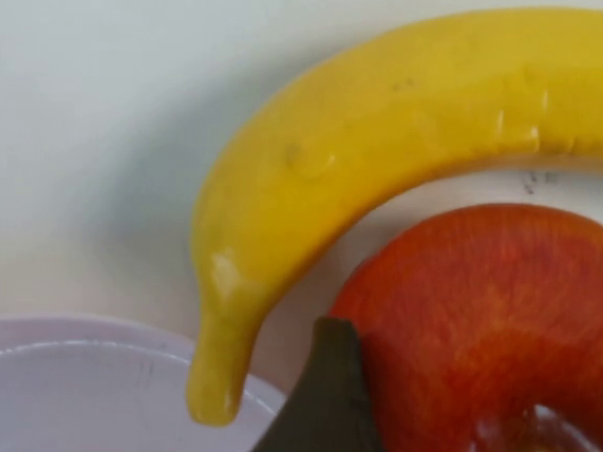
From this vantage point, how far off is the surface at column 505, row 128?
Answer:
5 in.
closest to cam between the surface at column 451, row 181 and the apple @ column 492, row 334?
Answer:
The apple @ column 492, row 334.
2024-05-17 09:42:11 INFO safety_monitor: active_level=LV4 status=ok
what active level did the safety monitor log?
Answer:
LV4
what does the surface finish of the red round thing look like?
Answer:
Glossy with faint streaks
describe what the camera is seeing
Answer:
A yellow banana curves over a shiny red apple-like object on a pale surface, with a whitish round dish at the lower left and a dark blurry shape at the bottom edge.
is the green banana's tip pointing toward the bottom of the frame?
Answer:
It points down, but the banana is yellow.
